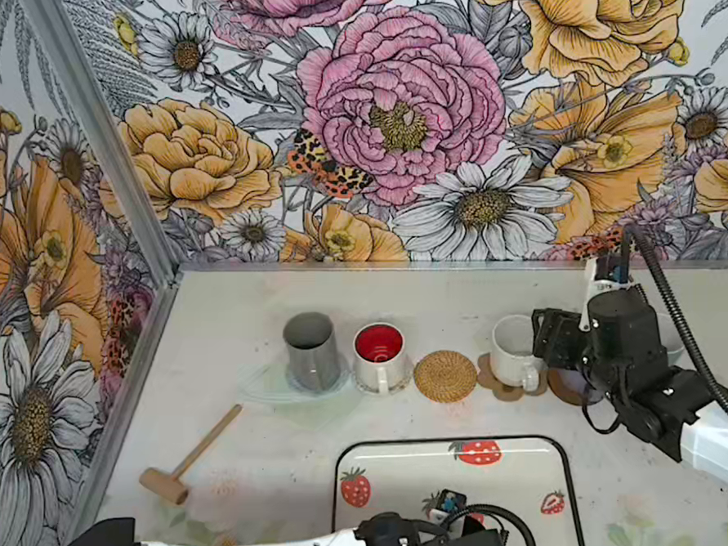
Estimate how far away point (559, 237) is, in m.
1.246
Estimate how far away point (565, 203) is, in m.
1.171
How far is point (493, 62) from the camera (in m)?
0.973
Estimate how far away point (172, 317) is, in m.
1.153
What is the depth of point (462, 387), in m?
1.053
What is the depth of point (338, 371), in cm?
107.0
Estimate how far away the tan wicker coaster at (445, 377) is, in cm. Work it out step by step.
Edges: (424, 356), (466, 398)
Physical size ≈ 10.8 cm
Apparent size = √((466 − 424)² + (398 − 356)²) = 59 px
Focal length ≈ 620 px
Distance = focal length × physical size / apparent size = 620 × 10.8 / 59 = 113.5 cm
